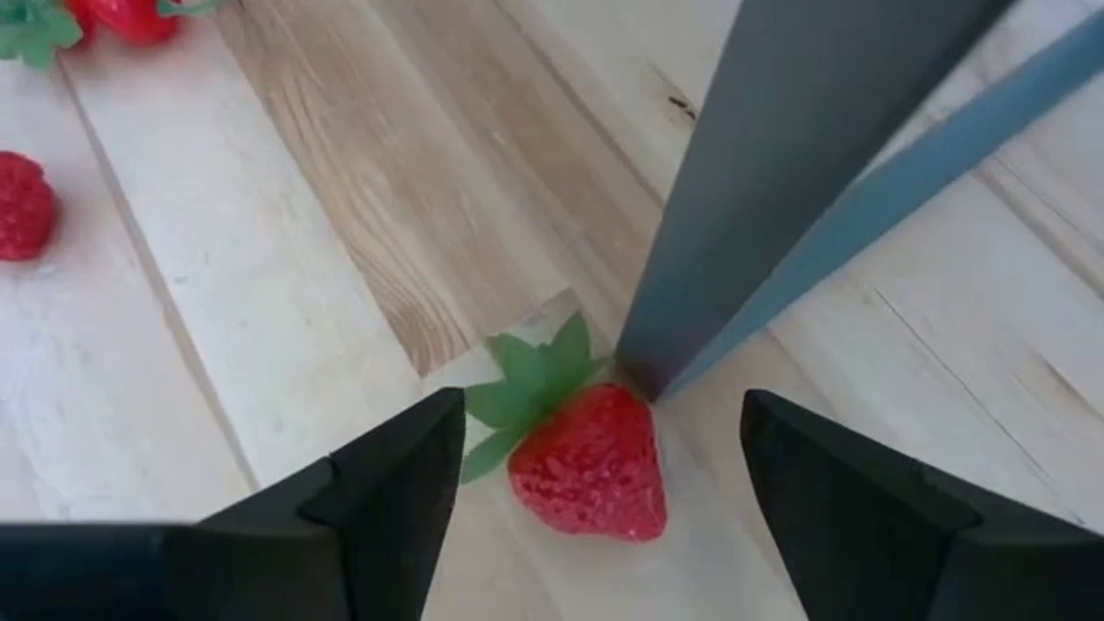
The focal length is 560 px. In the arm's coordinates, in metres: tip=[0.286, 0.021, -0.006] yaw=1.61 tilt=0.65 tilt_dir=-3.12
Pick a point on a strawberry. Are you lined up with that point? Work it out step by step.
Strawberry: pixel (587, 466)
Where the gripper would land if lowered straight down: (604, 411)
Offset right in the picture ≈ -0.004 m
Offset up in the picture ≈ -0.011 m
Picture right, in the arm's axes = (cos(yaw), sin(yaw)) = (cos(1.61), sin(1.61)) = (-0.039, 0.999)
Picture up, in the arm's axes = (-sin(yaw), cos(yaw)) = (-0.999, -0.039)
Move = offset right × picture right + offset up × picture up = -0.004 × (-0.039, 0.999) + (-0.011) × (-0.999, -0.039) = (0.011, -0.004) m
Goal = tip + move = (0.286, 0.021) + (0.011, -0.004) = (0.297, 0.017) m
Distance to move = √(0.011² + (-0.004)²) = 0.012 m
Lined up (within 0.02 m)? 0.012 < 0.02, so yes
